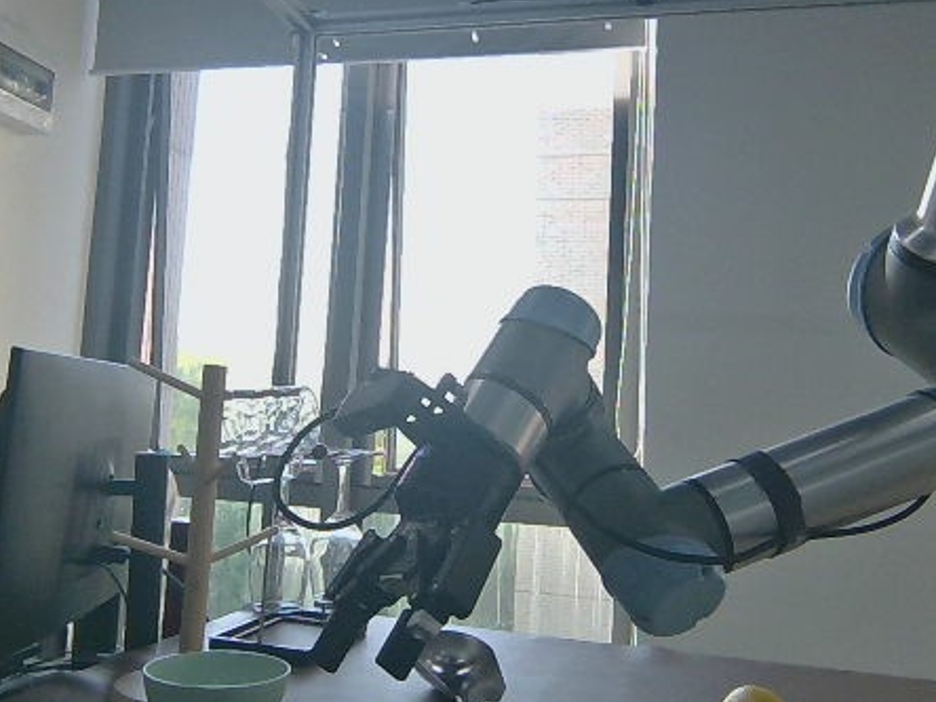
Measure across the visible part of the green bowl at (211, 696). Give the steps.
True span ≈ 11.5 cm
Opposite edges: (148, 696), (281, 696)
Span in pixels = 281 - 148 = 133 px
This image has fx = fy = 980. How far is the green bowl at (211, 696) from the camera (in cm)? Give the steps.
Depth = focal length * true span / span in pixels = 980 * 11.5 / 133 = 84.7 cm
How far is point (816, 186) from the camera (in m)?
2.481
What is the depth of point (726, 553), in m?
0.723
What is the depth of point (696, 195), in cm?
255.0
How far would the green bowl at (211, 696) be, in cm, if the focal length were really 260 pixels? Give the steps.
Depth = focal length * true span / span in pixels = 260 * 11.5 / 133 = 22.5 cm
